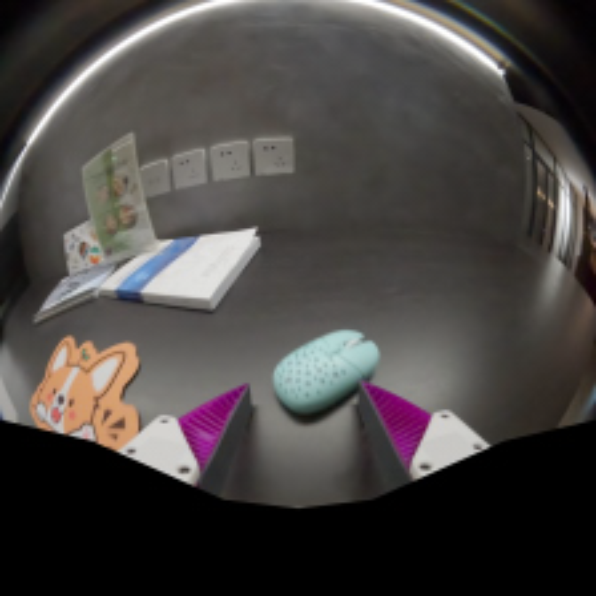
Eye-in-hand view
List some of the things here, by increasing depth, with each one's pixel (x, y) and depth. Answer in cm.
light blue computer mouse: [325, 371]; 18.1 cm
white book: [195, 272]; 35.4 cm
white wall socket: [155, 179]; 44.6 cm
white wall socket: [190, 168]; 44.9 cm
white wall socket: [230, 160]; 45.3 cm
white wall socket: [272, 155]; 45.6 cm

